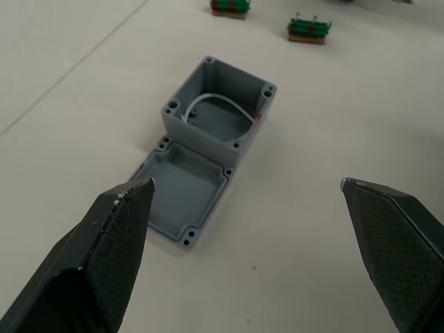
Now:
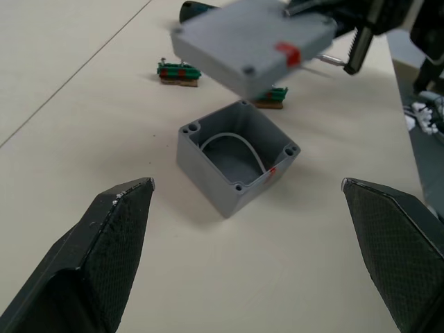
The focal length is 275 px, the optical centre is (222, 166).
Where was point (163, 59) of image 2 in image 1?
out of view
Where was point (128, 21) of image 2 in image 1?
out of view
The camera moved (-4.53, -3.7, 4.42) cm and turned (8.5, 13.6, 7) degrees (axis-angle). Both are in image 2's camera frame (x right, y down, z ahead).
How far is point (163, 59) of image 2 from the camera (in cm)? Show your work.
Same point in image 1: out of view, so can't triangulate
Depth ≈ 29.9 cm
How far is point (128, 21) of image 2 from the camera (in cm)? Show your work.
Same point in image 1: out of view, so can't triangulate
Depth ≈ 36.8 cm
